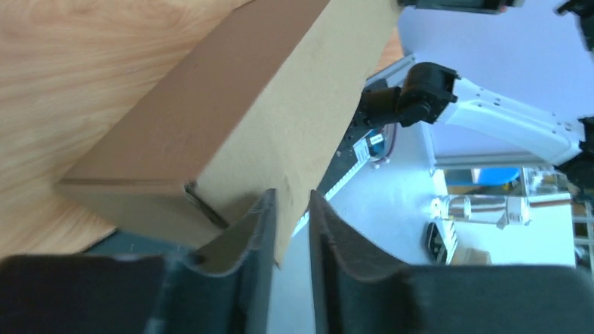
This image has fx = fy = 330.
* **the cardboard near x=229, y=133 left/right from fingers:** Left by 1 inch
